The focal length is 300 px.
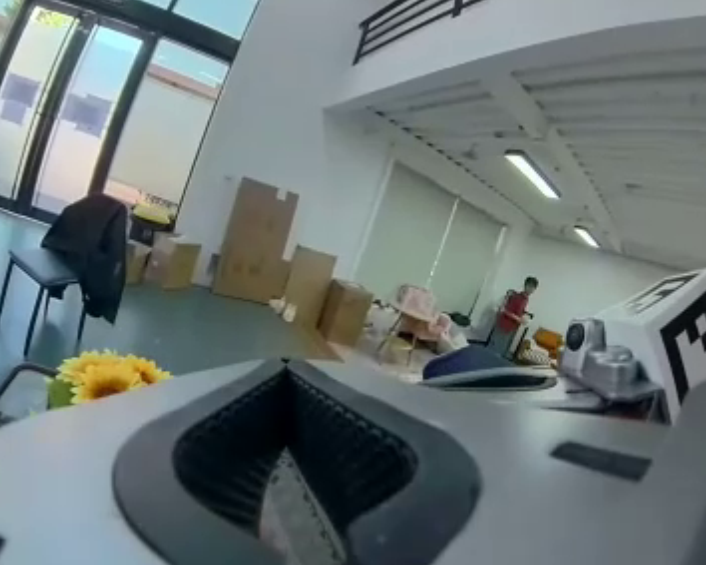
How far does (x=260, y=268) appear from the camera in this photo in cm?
307.5

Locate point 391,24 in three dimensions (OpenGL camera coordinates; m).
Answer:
(0.586, 2.771, -2.612)

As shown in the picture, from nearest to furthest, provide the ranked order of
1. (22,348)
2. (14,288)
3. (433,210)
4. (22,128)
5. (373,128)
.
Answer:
(22,348) < (14,288) < (22,128) < (373,128) < (433,210)

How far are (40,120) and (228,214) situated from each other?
238.2cm

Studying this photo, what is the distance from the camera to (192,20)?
2.15 meters

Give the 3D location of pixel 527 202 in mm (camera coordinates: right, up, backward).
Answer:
(3150, 1273, -5083)

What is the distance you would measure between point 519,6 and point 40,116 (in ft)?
14.22

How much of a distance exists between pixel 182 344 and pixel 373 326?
284.1 cm

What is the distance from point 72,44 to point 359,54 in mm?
3373

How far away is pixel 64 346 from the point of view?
119.3cm

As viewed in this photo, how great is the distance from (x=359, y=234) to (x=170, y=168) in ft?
8.20

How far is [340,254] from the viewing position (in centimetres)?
391.5

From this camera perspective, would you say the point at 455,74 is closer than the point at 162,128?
Yes

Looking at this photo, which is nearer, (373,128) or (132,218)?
(132,218)

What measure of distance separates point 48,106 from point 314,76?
306.3 cm

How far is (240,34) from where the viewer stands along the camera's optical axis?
250.9 centimetres

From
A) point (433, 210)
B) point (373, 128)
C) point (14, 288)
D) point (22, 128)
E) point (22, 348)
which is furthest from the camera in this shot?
point (433, 210)

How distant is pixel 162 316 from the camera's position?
6.623 ft

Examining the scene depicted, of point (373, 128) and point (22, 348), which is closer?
point (22, 348)

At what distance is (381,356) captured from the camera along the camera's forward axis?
376.0 cm

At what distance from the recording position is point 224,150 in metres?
2.75

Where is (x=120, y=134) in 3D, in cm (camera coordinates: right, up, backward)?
(-240.1, 147.9, -226.4)

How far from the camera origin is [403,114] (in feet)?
10.60
